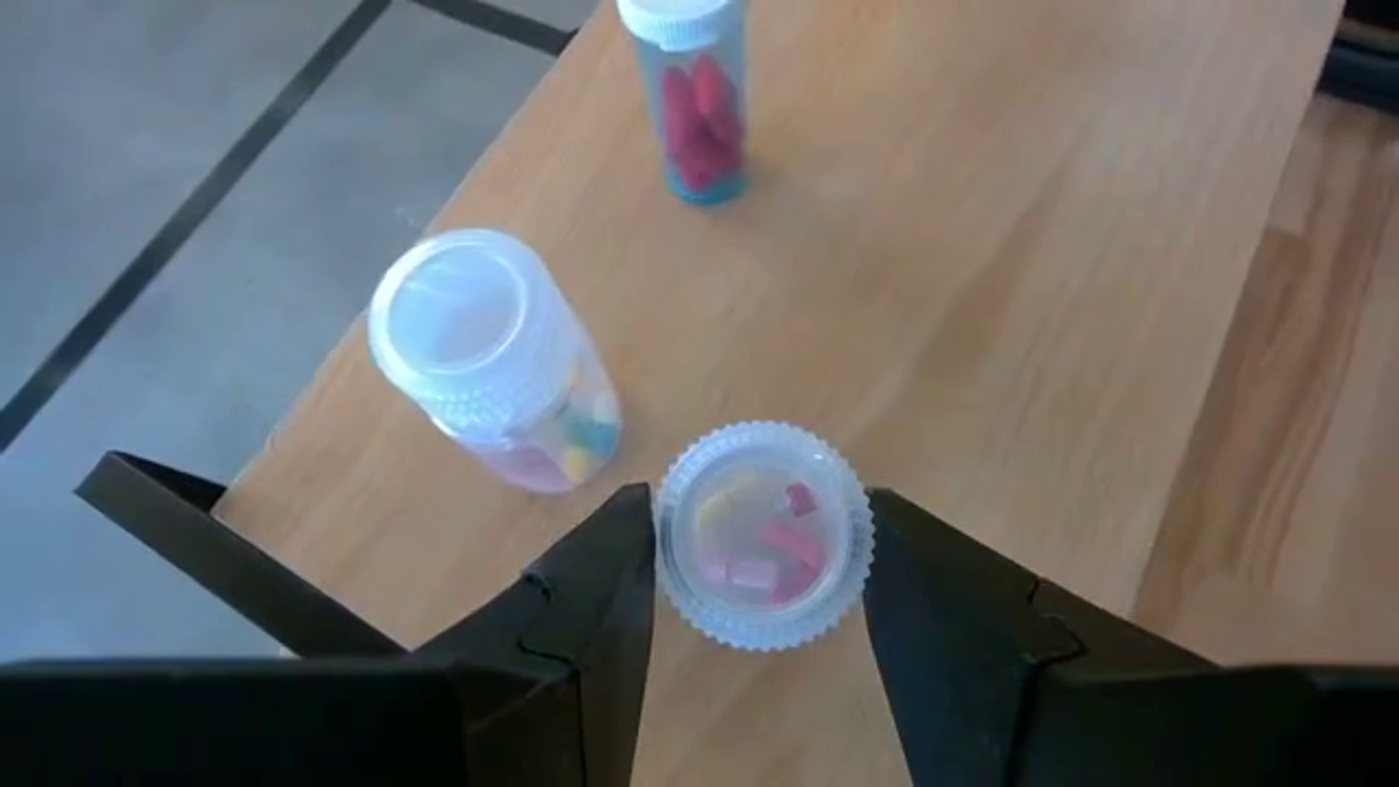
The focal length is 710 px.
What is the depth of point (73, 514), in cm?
128.2
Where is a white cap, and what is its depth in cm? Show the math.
Location: (473, 324)
Opposite edges: (407, 254), (545, 409)
Apparent size = √((545 - 407)² + (409 - 254)²) = 208 px
True size ≈ 3.5 cm
Distance from the camera = focal length × true size / apparent size = 710 × 3.5 / 208 = 11.9 cm
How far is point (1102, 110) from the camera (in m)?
0.184
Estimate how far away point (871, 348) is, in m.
0.168
